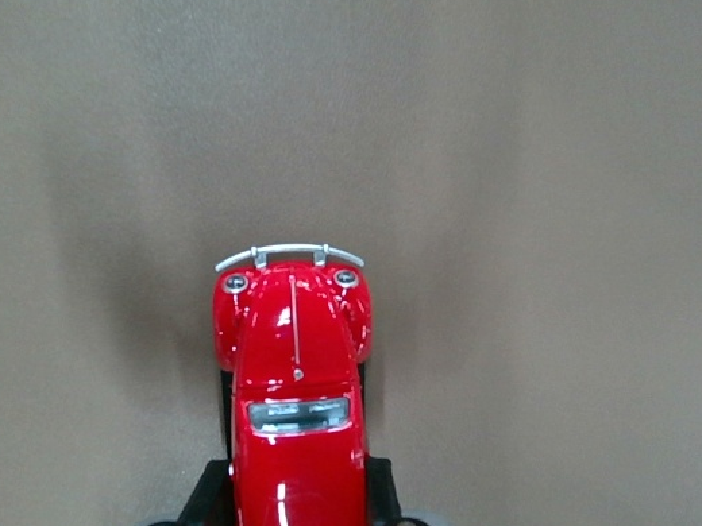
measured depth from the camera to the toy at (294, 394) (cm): 13.4
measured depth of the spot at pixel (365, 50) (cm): 15.2
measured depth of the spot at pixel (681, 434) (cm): 18.8
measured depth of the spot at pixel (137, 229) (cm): 14.7
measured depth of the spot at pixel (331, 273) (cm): 14.6
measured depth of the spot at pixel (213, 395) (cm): 15.7
